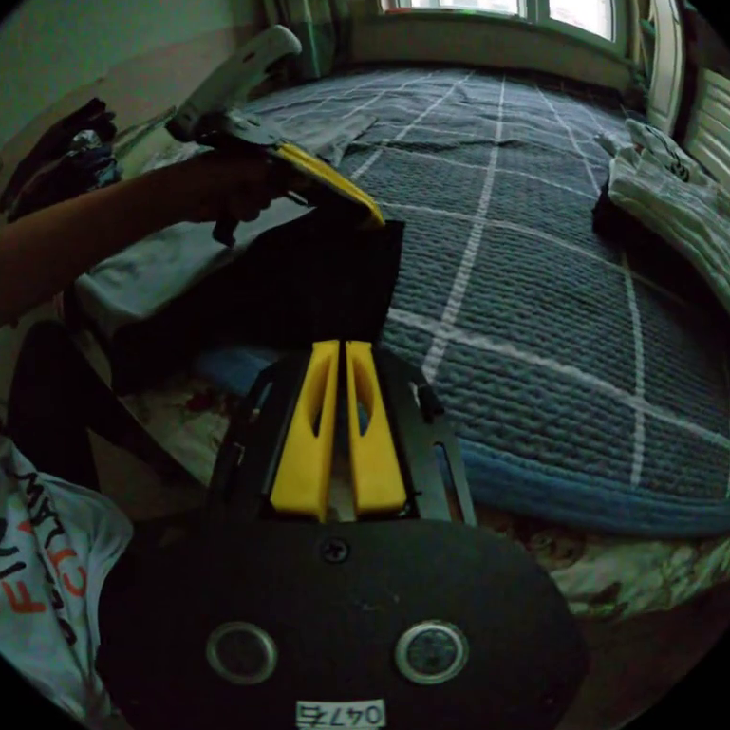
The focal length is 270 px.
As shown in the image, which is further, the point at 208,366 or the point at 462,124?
the point at 462,124

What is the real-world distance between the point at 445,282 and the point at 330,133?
25.37 inches

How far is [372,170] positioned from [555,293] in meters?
0.42

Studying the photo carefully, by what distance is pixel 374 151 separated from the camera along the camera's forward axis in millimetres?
492

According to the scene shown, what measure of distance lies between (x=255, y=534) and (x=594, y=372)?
327 millimetres

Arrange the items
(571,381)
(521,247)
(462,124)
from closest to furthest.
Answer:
(571,381)
(521,247)
(462,124)

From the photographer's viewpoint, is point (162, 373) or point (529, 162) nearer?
point (162, 373)

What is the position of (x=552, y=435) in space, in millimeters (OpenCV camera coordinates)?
(175, 67, 209)

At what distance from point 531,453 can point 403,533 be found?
0.21 m

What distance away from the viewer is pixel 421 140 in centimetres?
50.8

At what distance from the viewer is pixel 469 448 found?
21.7cm

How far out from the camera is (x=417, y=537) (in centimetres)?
5.0

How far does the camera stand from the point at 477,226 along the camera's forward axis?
13.47 inches

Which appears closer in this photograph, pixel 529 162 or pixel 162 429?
pixel 162 429

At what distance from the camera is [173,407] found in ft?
0.91

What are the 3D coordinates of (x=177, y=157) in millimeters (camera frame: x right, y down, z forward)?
(-769, -838, 706)

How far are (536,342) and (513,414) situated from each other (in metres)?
0.09

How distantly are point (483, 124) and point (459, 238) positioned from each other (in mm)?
630

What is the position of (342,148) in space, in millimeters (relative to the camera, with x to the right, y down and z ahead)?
(-49, -500, 491)

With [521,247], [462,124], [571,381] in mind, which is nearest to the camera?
[571,381]

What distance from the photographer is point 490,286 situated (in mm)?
292

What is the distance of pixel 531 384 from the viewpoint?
233 millimetres

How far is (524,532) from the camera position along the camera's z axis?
0.19 metres
